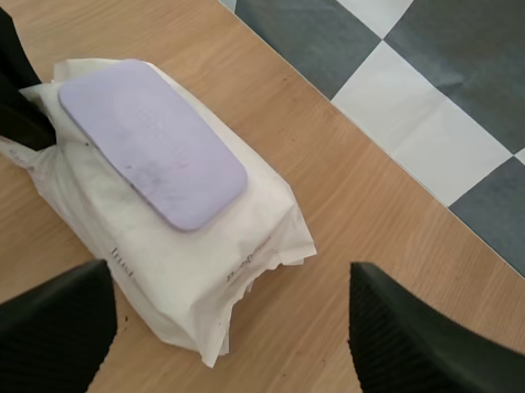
* **the lid size along longest axis:** 116 mm
* **the pack camera range:** 236 mm
* **depth reading for the lid:** 254 mm
